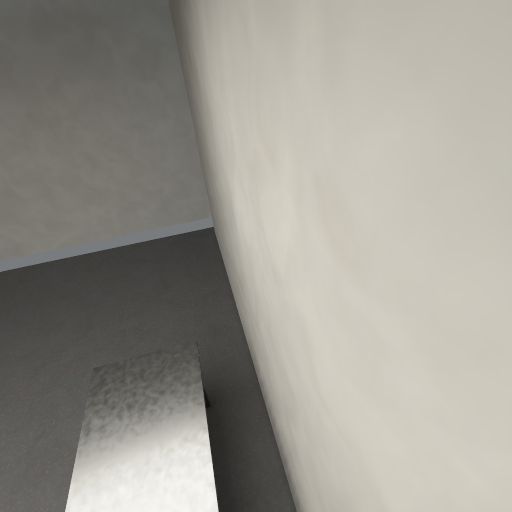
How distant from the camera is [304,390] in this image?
3.487 ft

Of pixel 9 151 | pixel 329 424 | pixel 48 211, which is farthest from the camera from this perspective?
pixel 48 211

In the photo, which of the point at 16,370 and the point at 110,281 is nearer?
the point at 16,370

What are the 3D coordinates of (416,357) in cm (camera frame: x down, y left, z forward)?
(13.2, -20.9, 37.2)

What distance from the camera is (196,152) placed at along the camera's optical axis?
539.4 centimetres

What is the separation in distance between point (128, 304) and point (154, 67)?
371.4cm

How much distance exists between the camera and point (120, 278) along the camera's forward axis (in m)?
4.915

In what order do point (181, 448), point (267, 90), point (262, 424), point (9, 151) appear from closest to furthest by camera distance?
1. point (267, 90)
2. point (181, 448)
3. point (262, 424)
4. point (9, 151)

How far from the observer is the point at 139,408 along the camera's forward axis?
2.266 m

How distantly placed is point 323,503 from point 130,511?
52.24 inches

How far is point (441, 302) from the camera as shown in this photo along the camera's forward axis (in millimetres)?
309

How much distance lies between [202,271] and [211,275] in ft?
0.673

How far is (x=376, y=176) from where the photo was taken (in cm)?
36.8

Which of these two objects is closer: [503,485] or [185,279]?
[503,485]

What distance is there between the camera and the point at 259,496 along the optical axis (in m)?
2.488

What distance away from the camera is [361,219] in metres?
0.425

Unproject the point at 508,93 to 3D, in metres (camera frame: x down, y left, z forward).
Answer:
(-0.115, -0.179, 0.203)

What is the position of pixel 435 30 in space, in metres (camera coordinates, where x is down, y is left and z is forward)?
(-0.193, -0.154, 0.245)

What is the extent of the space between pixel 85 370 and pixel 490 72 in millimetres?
4375

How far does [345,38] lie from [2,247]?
7131 mm

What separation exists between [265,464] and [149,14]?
5818 mm

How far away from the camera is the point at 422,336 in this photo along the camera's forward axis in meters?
0.351

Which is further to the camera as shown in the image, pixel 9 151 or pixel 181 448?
pixel 9 151
